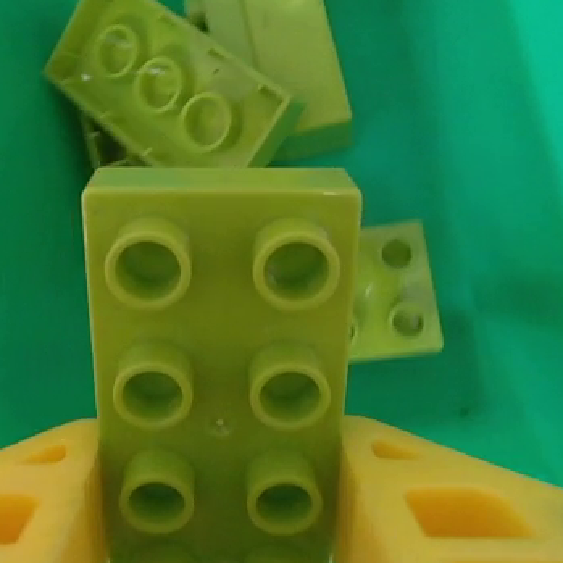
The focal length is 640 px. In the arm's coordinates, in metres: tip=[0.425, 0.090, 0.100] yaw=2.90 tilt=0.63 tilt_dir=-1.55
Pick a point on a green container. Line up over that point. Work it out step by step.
Green container: at (491, 147)
Going straight down, the gripper lands at: (218, 454)
Error right in the picture ~ 0.049 m
Error up in the picture ~ 0.052 m
Picture right, in the arm's axes = (cos(yaw), sin(yaw)) = (cos(2.90), sin(2.90)) = (-0.971, 0.239)
Picture up, in the arm's axes = (-sin(yaw), cos(yaw)) = (-0.239, -0.971)
Move = error right * picture right + error up * picture up = 0.049 * (-0.971, 0.239) + 0.052 * (-0.239, -0.971) = (-0.060, -0.039) m
Goal = tip + move = (0.425, 0.090) + (-0.060, -0.039) = (0.365, 0.051) m
Distance to move = sqrt((-0.060)**2 + (-0.039)**2) = 0.072 m
Lined up already (within 0.02 m)? 0.072 >= 0.02, so no
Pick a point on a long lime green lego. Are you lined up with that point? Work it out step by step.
Long lime green lego: at (220, 342)
Going straight down, the gripper lands at: (218, 454)
Error right in the picture ~ 0.004 m
Error up in the picture ~ 0.017 m
Picture right, in the arm's axes = (cos(yaw), sin(yaw)) = (cos(2.90), sin(2.90)) = (-0.971, 0.239)
Picture up, in the arm's axes = (-sin(yaw), cos(yaw)) = (-0.239, -0.971)
Move = error right * picture right + error up * picture up = 0.004 * (-0.971, 0.239) + 0.017 * (-0.239, -0.971) = (-0.008, -0.016) m
Goal = tip + move = (0.425, 0.090) + (-0.008, -0.016) = (0.417, 0.074) m
Distance to move = sqrt((-0.008)**2 + (-0.016)**2) = 0.018 m
Lined up (within 0.02 m)? 0.018 < 0.02, so yes
